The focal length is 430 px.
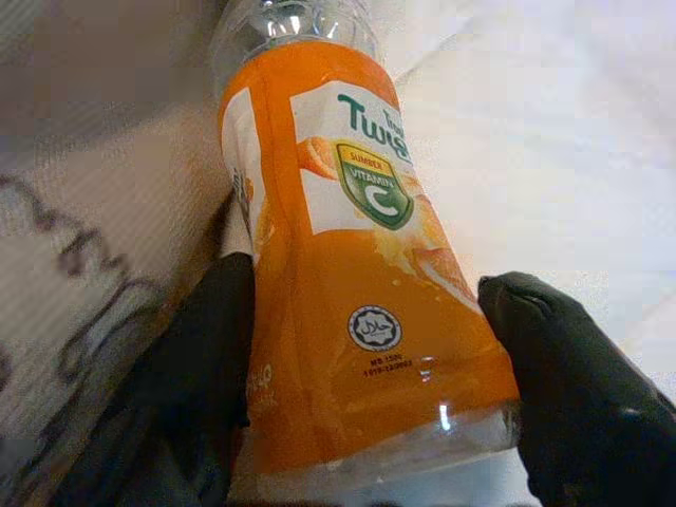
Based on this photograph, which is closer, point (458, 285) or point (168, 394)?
point (168, 394)

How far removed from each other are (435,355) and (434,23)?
0.444ft

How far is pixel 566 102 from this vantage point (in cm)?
15.1

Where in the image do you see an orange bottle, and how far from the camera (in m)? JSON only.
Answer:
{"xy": [355, 276], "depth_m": 0.081}

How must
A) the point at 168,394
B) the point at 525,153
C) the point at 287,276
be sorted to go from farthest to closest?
the point at 525,153 > the point at 287,276 > the point at 168,394

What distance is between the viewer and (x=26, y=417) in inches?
2.71

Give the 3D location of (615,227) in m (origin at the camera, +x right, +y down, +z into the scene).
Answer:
(0.086, -0.009, 0.133)

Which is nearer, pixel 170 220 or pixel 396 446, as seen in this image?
pixel 396 446

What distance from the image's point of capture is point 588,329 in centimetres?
7.3

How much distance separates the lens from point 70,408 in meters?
0.076

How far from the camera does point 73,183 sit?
0.082 meters

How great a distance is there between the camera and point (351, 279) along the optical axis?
0.080 m

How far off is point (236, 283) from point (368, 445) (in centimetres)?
3.9

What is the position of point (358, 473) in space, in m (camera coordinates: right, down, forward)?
(0.003, 0.035, 0.070)

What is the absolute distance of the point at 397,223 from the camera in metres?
0.091

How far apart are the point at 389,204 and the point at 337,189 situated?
0.012m

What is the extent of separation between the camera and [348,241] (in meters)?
0.085

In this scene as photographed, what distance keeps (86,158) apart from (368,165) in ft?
0.191
